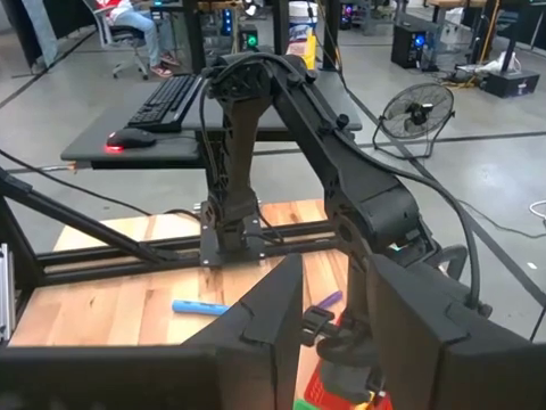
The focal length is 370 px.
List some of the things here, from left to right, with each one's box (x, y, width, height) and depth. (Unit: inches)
- office chair: [83, 0, 66, 80], 171.9 in
- black computer mouse: [106, 128, 51, 21], 38.2 in
- black keyboard: [127, 74, 74, 59], 43.1 in
- blue marker: [172, 300, 57, 15], 24.7 in
- black computer tower: [221, 9, 12, 27], 172.7 in
- black fan: [372, 83, 83, 76], 108.9 in
- black computer tower: [391, 22, 36, 46], 193.9 in

